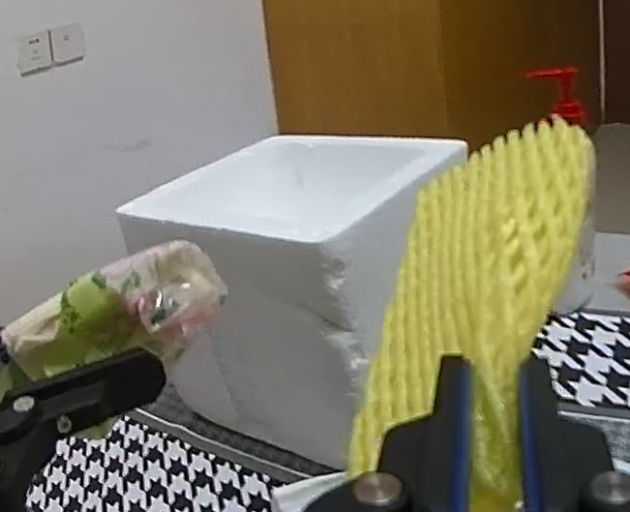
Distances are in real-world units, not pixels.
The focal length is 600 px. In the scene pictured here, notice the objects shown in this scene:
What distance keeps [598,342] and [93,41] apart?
1.283m

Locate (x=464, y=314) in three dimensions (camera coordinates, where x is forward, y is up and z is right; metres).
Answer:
(0.134, -0.014, 0.034)

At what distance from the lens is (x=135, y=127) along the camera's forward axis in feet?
4.701

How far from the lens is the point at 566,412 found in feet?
1.166

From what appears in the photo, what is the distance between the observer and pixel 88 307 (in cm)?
17.8

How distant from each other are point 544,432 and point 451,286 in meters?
0.059

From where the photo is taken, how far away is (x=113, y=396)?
0.175 metres

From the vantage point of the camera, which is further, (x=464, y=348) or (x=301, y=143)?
(x=301, y=143)

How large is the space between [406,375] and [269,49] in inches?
70.26

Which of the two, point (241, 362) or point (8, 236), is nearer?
point (241, 362)

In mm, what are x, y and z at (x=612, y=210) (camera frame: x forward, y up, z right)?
(2334, 193, 1277)

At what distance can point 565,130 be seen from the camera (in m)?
0.155

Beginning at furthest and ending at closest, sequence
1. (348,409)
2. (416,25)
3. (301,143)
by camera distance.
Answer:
(416,25), (301,143), (348,409)

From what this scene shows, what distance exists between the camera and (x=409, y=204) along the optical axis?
33.6cm

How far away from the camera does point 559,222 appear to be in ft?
0.439

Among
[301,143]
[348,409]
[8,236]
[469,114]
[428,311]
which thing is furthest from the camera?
[469,114]

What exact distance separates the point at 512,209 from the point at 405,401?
0.187ft

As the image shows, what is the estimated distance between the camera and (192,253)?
198 millimetres

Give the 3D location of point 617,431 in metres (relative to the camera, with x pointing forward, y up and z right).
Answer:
(0.327, -0.115, 0.184)

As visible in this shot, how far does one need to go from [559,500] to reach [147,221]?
319 mm

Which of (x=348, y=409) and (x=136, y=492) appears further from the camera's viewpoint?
(x=136, y=492)

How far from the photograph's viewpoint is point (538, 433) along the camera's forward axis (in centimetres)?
8.9

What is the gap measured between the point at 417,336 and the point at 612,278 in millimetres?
424
